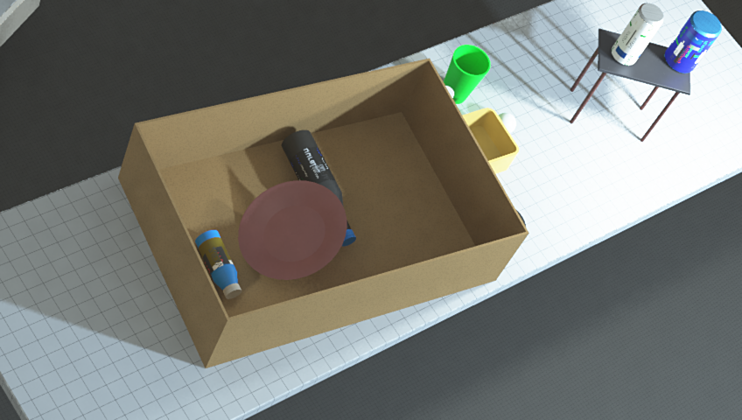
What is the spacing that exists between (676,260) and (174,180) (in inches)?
60.33

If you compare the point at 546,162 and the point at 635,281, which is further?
the point at 635,281

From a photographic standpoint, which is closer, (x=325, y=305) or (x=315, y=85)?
(x=325, y=305)

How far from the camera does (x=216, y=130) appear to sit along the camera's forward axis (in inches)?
115.94

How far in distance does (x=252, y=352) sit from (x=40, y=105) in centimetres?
115.3

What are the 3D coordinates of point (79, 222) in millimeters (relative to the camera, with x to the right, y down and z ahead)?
(-508, 22, 2865)

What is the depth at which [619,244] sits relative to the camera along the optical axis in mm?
3992

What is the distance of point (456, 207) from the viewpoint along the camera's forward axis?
3.12 m

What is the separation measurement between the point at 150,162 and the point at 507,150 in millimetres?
768

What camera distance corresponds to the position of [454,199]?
10.220 feet

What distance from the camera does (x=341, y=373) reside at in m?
3.57

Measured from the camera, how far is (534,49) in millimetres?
3414

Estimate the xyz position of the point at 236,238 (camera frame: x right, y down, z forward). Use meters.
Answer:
(-0.240, 0.051, 2.940)

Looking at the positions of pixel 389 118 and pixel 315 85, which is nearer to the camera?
pixel 315 85

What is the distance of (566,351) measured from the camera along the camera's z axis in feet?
12.38

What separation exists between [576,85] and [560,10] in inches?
8.63

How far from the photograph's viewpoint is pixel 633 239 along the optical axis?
4.01 m
